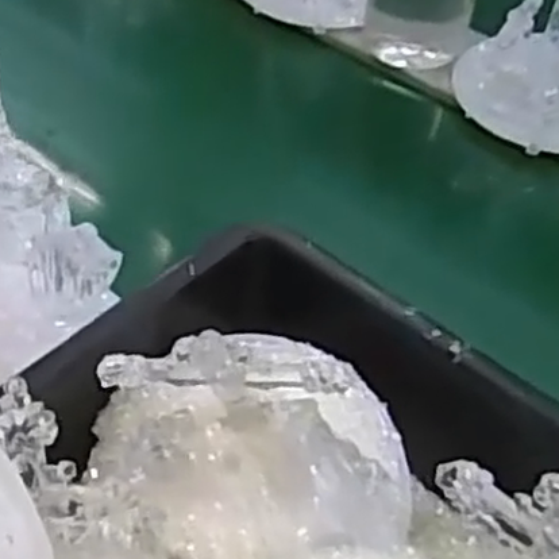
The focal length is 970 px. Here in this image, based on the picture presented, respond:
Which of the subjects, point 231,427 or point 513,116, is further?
point 513,116

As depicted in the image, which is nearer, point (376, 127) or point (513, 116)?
point (513, 116)

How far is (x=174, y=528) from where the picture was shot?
375mm

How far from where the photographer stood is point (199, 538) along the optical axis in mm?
374

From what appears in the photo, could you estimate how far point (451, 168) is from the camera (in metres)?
0.731

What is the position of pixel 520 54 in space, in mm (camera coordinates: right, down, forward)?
(162, -152, 686)

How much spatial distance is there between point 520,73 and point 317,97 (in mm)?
172

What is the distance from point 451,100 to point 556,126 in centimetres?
8.0

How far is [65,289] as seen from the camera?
0.473 m

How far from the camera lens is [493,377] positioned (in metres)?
0.392

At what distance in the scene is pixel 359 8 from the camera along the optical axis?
0.738 metres

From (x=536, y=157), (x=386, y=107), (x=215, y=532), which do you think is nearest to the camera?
(x=215, y=532)

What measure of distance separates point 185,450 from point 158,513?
0.090 feet

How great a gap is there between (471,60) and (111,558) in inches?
18.11

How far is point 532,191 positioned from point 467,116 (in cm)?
7.8

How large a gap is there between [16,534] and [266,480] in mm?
185

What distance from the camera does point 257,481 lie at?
1.253ft

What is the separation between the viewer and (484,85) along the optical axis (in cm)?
68.7

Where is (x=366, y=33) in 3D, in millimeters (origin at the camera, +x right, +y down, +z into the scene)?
(63, -181, 735)

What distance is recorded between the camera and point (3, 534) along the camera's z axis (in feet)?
0.674

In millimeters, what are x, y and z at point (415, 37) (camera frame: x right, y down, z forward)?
(98, -178, 737)

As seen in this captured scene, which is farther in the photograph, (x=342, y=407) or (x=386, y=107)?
(x=386, y=107)

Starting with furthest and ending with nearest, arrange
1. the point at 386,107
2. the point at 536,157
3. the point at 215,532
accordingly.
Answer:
the point at 386,107, the point at 536,157, the point at 215,532
